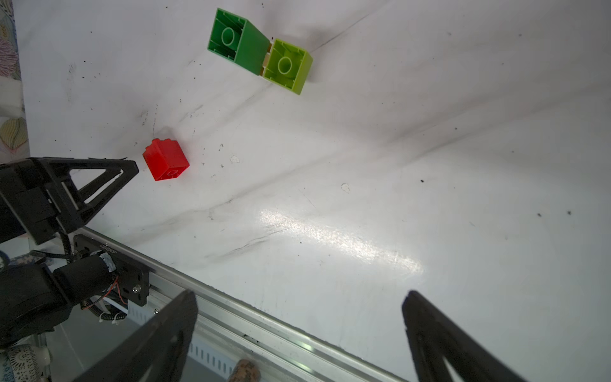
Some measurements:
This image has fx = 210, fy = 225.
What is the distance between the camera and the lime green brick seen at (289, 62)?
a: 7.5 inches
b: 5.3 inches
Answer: a
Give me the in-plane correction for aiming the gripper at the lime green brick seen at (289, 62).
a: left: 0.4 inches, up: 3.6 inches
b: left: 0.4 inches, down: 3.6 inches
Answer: a
